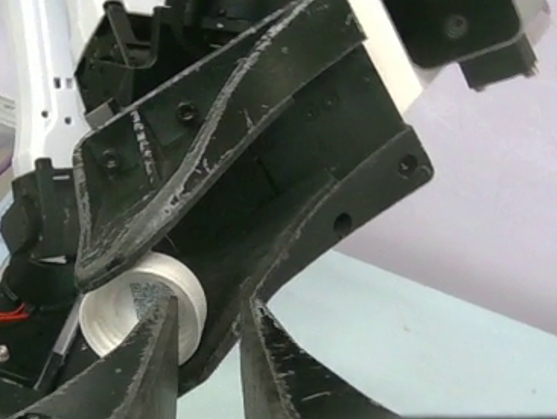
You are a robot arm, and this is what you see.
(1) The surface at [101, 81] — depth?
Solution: About 33.1 centimetres
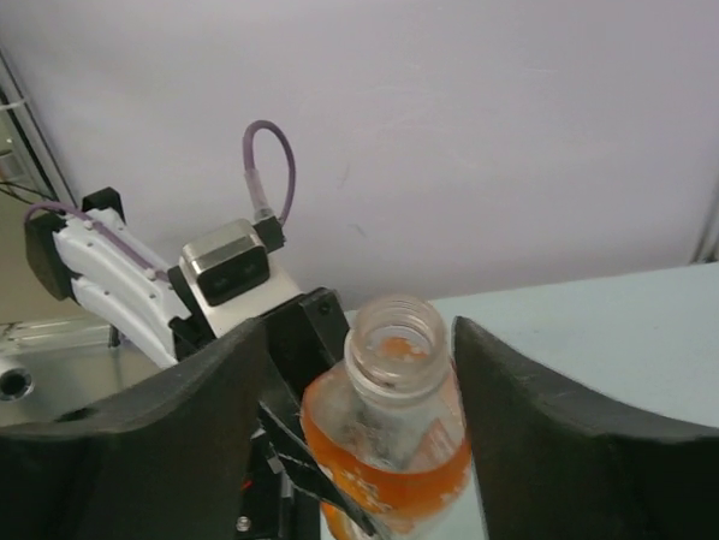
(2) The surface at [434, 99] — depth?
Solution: About 65.3 centimetres
